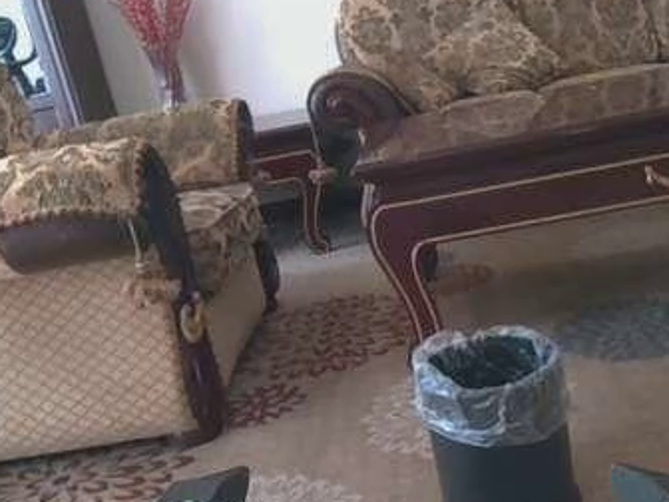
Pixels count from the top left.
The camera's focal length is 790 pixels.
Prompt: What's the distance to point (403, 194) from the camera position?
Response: Roughly 1.73 m.

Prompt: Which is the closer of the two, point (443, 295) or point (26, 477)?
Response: The closer one is point (26, 477).

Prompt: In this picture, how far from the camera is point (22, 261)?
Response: 1.50 m.

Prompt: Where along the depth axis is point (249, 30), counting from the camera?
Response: Its depth is about 3.73 m.

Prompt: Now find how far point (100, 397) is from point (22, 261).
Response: Looks like 0.34 m.

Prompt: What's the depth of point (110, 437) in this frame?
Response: That's 1.69 m.

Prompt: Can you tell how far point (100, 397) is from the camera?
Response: Roughly 1.67 m.

